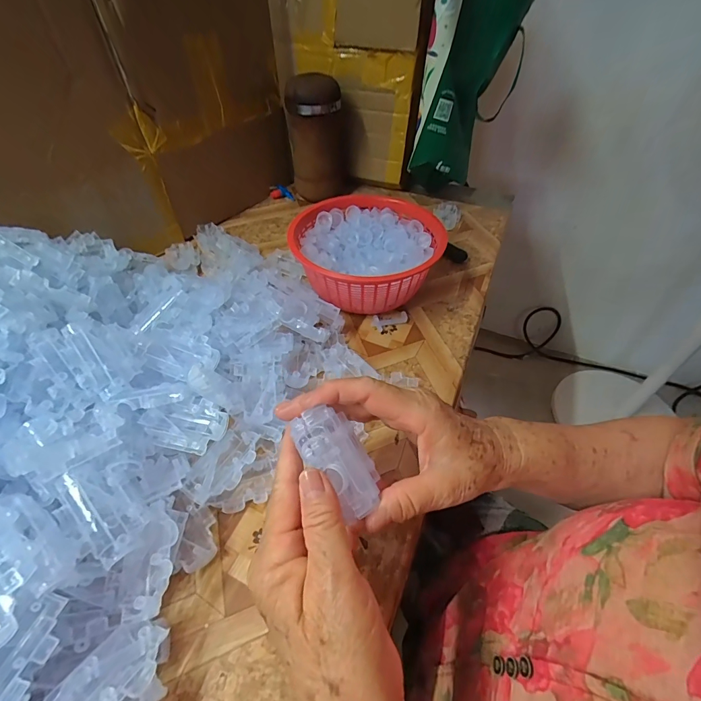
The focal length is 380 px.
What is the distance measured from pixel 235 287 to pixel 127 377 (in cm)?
16.7

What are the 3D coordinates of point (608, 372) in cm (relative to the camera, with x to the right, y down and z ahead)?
(95.9, 8.1, 141.7)

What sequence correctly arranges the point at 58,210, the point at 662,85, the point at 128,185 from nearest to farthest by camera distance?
the point at 58,210 < the point at 128,185 < the point at 662,85

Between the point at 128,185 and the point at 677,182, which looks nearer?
the point at 128,185

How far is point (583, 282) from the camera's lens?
1328 millimetres

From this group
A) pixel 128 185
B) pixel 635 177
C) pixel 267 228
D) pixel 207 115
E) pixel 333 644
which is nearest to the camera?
pixel 333 644

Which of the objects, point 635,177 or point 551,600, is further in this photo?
point 635,177

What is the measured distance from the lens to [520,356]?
148.7 centimetres

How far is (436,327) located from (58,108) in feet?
1.60

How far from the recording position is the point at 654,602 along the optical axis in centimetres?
20.3

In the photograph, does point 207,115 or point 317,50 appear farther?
point 317,50

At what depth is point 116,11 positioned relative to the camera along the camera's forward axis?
0.41m

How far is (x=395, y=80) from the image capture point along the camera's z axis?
647 mm

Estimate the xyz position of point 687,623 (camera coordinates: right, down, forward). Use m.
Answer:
(0.166, 0.135, 0.188)

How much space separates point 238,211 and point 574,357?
1.37m

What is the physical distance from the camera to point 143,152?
49.9 cm

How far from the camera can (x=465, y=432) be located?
0.25 metres

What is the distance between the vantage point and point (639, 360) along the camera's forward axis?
1424 mm

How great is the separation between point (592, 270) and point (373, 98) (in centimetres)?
100.3

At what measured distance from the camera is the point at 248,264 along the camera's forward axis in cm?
48.7

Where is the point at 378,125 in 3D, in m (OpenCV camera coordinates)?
(0.052, -0.416, 0.704)

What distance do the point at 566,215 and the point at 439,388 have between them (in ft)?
3.19

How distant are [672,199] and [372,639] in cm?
136.4
